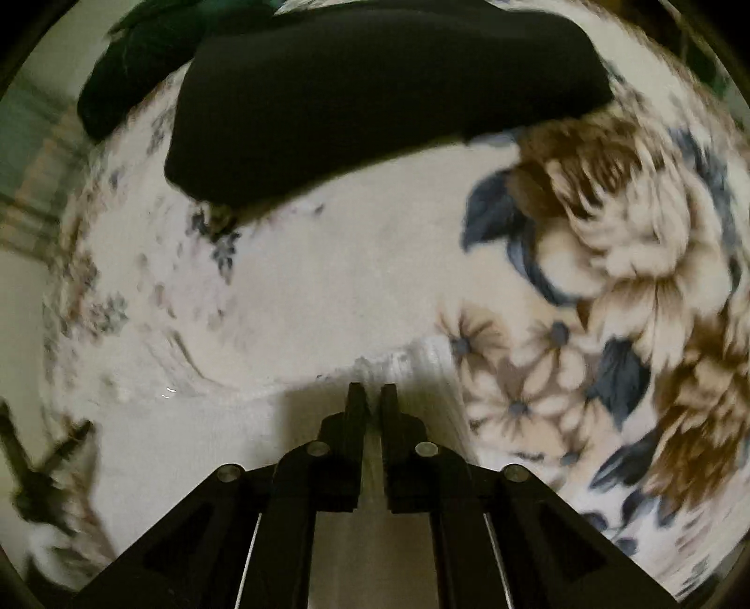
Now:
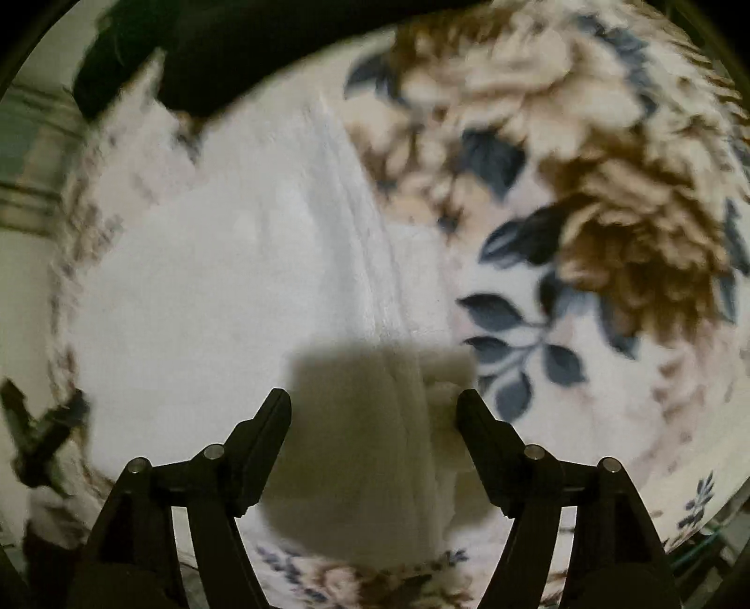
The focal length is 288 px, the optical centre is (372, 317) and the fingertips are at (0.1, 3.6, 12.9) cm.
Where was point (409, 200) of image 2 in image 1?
[540, 429]
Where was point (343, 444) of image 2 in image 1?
out of view
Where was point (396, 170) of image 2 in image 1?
[533, 393]
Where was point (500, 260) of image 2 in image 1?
[603, 485]
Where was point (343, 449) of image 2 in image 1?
out of view
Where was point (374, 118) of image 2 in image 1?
[508, 303]
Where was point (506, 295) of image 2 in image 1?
[601, 511]
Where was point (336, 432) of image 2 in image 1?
out of view
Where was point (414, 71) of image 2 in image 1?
[555, 234]
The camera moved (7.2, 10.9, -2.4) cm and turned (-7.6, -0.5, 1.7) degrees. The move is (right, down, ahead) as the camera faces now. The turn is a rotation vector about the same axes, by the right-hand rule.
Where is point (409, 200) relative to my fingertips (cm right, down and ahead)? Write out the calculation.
Same point in image 1: (540, 429)
Lens distortion: too large to triangulate
Estimated depth: about 15.4 cm
Right of the camera: about 2.1 cm
Down from the camera: about -6.7 cm
From the fingertips = (right, down, depth) - fingertips = (2.1, -6.7, 15.4) - (0.1, 3.6, 12.9) = (2.0, -10.3, 2.5) cm
Between the fingers? no
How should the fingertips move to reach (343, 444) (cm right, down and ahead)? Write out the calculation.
Same point in image 1: out of view, so can't triangulate
Estimated depth: about 13.5 cm
Right of the camera: about -1.4 cm
Down from the camera: about 6.4 cm
From the fingertips = (right, down, depth) - fingertips = (-1.4, 6.4, 13.5) - (0.1, 3.6, 12.9) = (-1.5, 2.8, 0.6) cm
Between the fingers? no
